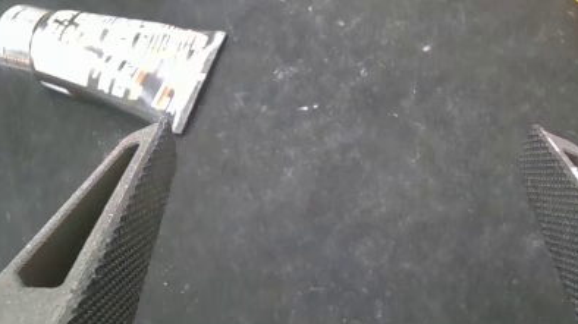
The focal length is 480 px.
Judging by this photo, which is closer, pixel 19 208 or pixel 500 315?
pixel 500 315

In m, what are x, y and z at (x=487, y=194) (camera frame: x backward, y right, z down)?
(-0.213, 0.091, 0.015)

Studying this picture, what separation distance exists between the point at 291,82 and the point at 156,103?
80 mm

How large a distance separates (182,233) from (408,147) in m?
0.124

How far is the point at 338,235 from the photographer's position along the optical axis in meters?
0.225

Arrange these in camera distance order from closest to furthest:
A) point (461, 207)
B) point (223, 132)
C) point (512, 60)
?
1. point (461, 207)
2. point (512, 60)
3. point (223, 132)

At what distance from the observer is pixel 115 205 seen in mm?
97

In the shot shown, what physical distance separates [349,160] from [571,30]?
13.5cm

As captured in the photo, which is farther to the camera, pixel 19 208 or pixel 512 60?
pixel 19 208

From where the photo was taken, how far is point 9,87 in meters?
0.340

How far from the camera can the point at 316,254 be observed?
22.4cm

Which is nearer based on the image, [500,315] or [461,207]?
[500,315]

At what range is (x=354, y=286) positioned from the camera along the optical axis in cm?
21.2

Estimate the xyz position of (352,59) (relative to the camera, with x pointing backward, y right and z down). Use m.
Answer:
(-0.271, 0.037, -0.059)

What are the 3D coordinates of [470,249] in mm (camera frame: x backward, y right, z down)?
(-205, 80, 39)

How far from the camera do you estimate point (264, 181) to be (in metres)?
0.250

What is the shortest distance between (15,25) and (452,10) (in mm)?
257

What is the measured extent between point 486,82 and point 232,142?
0.139 m

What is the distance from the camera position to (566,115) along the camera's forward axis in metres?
0.220

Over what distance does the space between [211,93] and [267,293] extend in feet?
0.417

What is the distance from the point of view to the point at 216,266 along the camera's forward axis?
0.236 meters

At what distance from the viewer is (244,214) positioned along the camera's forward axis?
0.244 m

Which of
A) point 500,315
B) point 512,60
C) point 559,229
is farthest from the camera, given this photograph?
point 512,60
